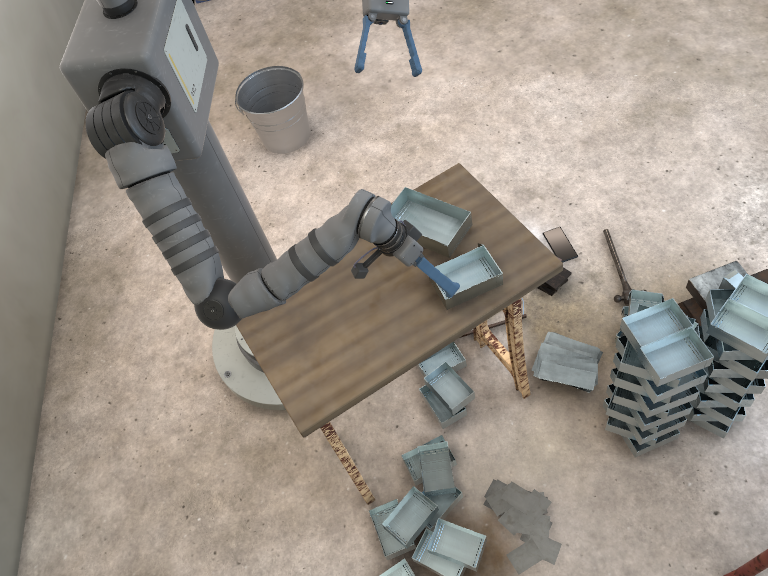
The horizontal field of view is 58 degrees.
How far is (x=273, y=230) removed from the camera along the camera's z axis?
270.4cm

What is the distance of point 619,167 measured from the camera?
2.600 metres

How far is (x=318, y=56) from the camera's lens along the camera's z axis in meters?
3.248

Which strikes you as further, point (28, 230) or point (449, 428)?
point (28, 230)

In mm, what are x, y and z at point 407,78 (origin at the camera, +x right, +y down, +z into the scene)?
(103, -920, 3064)

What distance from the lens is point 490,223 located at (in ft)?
5.372

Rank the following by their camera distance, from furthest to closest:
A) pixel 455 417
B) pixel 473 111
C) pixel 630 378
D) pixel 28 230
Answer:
pixel 473 111, pixel 28 230, pixel 455 417, pixel 630 378

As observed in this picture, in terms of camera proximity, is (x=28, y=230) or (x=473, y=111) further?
(x=473, y=111)

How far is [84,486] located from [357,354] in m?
1.264

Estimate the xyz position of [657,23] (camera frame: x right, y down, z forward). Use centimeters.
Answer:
(117.5, -113.7, 299.9)

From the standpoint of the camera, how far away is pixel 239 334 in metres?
2.293

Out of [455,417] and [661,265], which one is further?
[661,265]

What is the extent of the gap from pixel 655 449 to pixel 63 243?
2.323 metres

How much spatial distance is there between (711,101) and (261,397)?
2.034 m

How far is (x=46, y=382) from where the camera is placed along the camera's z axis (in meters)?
2.483

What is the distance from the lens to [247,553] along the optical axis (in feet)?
6.679

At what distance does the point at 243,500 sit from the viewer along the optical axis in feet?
6.975

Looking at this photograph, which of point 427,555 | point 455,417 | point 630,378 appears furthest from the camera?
point 455,417

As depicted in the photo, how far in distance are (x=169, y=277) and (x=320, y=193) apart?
666mm

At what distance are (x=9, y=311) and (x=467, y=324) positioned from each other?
168.0 centimetres

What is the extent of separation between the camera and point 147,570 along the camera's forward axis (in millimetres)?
2055

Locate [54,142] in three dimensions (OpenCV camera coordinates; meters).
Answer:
(-1.383, -0.611, 2.929)

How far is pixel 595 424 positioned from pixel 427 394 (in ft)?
1.692
